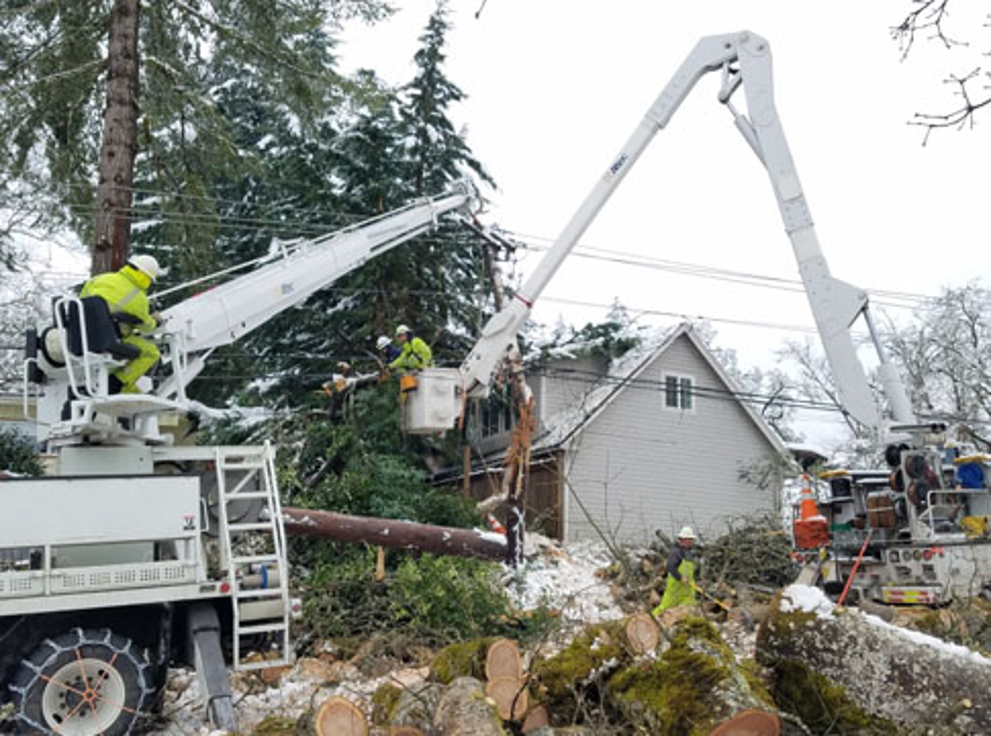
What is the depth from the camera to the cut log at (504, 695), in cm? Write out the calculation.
Opposite edges: (485, 693), (529, 693)
Physical size parallel to the image plane ≈ 25.6 cm
Size in the image = 529 - 485 = 44 px
Focal length ≈ 980 px
Distance = focal length * physical size / size in the image = 980 * 25.6 / 44 = 570.2 cm
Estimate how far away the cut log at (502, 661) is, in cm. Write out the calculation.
Opposite edges: (504, 638), (504, 678)
Physical size parallel to the image plane ≈ 25.6 cm
Size in the image = 678 - 638 = 40 px
Distance = focal length * physical size / size in the image = 980 * 25.6 / 40 = 627.2 cm
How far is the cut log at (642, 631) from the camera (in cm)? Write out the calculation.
Opposite edges: (642, 612), (643, 654)
Physical size parallel to the image plane ≈ 28.1 cm
Size in the image = sqrt((643 - 642)^2 + (654 - 612)^2) = 42 px
Distance = focal length * physical size / size in the image = 980 * 28.1 / 42 = 655.7 cm
